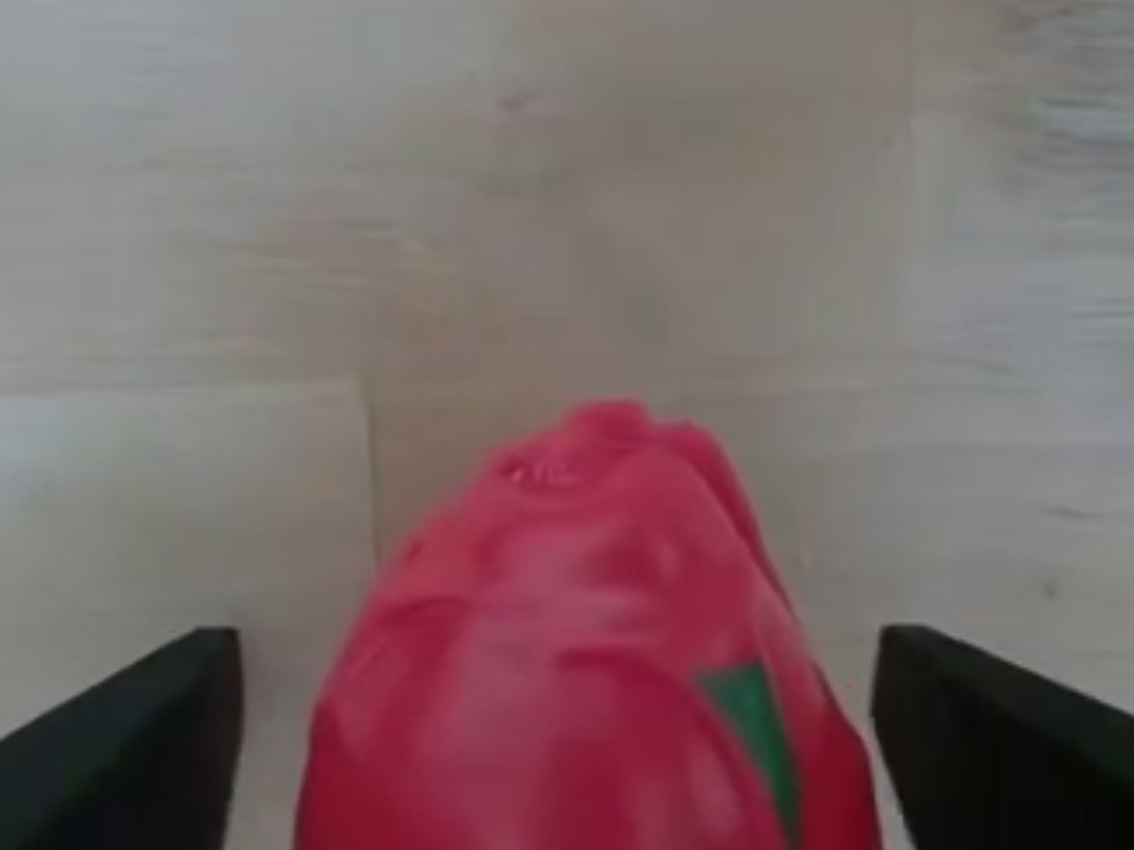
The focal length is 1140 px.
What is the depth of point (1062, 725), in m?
0.081
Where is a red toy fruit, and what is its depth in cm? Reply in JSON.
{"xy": [589, 848], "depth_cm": 7.5}
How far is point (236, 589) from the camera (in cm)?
11.2
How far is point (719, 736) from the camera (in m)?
0.078
